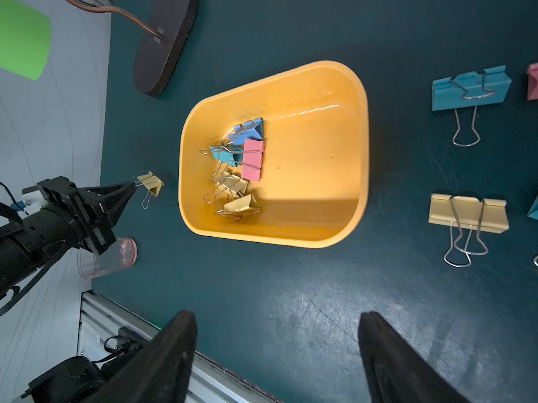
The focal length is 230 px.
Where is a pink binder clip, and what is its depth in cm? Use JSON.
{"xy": [251, 171], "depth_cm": 31.2}
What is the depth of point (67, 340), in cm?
56.1
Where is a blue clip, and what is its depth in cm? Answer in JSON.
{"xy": [472, 90], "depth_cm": 19.5}
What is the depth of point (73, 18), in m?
0.540
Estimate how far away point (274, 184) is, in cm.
30.6
